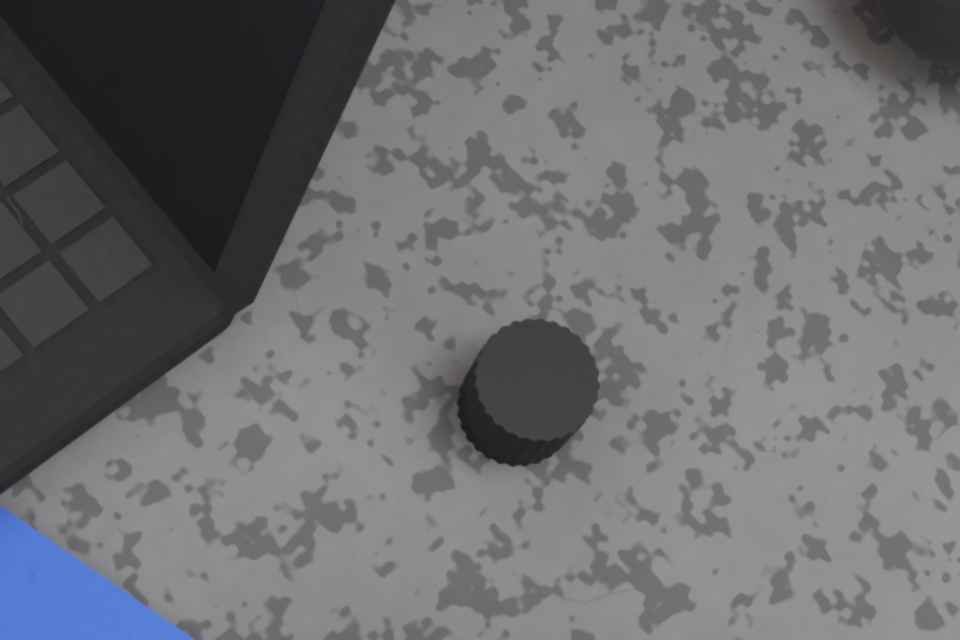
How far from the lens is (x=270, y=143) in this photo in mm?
326

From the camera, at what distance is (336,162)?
41.6 cm

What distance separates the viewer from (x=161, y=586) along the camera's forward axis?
374mm

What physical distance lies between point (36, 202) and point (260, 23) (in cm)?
10.7

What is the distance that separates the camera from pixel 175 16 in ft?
1.07

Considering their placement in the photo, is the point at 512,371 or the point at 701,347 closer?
the point at 512,371

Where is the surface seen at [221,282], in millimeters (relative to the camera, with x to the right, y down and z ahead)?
(-63, -9, 378)

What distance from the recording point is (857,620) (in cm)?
40.1

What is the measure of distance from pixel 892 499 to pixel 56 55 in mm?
243

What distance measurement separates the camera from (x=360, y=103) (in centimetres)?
42.2

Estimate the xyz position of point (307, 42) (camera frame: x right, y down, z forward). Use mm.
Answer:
(-33, -53, 296)

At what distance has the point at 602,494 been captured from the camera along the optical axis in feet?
1.31

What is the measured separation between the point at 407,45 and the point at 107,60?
0.10m

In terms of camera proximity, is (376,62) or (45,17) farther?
(376,62)

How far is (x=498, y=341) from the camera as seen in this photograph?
377mm

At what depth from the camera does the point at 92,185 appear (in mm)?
388

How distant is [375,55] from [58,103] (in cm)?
8.7

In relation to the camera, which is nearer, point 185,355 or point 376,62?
point 185,355

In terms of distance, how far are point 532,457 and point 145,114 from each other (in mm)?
126

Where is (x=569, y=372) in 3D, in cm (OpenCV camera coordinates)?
(2.2, 1.3, 37.8)

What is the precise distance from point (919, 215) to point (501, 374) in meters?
0.14
